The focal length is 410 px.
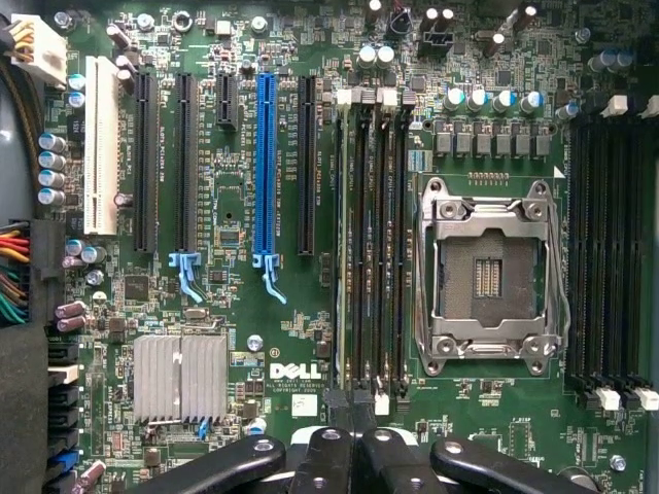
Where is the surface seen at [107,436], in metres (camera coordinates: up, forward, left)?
(-0.097, 0.210, 0.116)

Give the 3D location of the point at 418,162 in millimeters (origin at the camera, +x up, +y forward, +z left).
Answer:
(47, 212, -47)

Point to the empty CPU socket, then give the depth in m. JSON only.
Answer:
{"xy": [493, 269], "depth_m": 0.212}

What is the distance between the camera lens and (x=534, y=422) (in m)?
0.216

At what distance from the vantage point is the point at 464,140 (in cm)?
20.6

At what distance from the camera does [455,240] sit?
21.0 cm

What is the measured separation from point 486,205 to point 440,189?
2.5 centimetres

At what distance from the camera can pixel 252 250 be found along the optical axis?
21.0 centimetres

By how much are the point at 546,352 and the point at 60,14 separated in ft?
1.002

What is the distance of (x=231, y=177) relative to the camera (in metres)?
0.210

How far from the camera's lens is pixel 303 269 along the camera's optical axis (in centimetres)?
21.1

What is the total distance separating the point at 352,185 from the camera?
21.0 cm

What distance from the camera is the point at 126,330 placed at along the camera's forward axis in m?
0.209

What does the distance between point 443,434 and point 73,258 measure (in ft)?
0.688

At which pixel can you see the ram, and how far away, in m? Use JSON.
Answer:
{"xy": [343, 247], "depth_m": 0.207}

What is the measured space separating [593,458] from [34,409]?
0.916 ft
